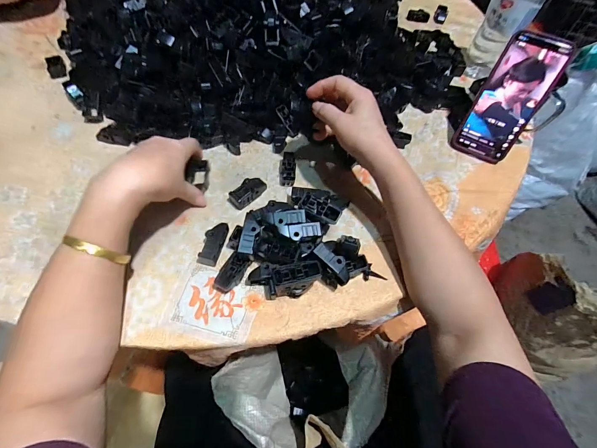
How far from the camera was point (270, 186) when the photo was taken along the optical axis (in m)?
0.399

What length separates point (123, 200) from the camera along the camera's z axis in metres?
0.258

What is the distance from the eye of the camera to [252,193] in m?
0.377

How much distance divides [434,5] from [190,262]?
28.29 inches

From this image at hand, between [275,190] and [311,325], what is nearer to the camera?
[311,325]

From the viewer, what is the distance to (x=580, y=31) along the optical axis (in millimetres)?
1300

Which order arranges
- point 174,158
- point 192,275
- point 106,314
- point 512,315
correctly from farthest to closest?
point 512,315 > point 192,275 > point 174,158 > point 106,314

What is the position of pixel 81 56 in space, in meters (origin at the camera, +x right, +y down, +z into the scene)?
(-0.339, -0.261, 0.462)

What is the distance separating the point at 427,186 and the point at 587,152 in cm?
64.1

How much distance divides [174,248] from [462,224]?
363mm

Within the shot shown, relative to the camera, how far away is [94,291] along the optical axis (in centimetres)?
26.4

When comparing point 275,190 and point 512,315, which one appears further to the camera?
point 512,315

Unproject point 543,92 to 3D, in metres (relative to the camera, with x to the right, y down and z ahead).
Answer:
(0.313, -0.167, 0.378)

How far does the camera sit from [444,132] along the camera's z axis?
464 mm

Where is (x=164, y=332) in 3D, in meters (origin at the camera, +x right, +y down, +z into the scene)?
(-0.135, 0.109, 0.299)

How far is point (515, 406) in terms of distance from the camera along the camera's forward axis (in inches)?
9.47

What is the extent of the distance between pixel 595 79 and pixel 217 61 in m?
0.789

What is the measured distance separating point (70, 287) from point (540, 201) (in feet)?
3.426

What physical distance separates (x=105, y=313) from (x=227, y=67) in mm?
340

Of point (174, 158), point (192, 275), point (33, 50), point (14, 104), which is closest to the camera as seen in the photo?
point (174, 158)

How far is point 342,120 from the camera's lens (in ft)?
1.043

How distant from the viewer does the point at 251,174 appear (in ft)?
1.340

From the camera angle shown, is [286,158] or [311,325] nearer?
[311,325]
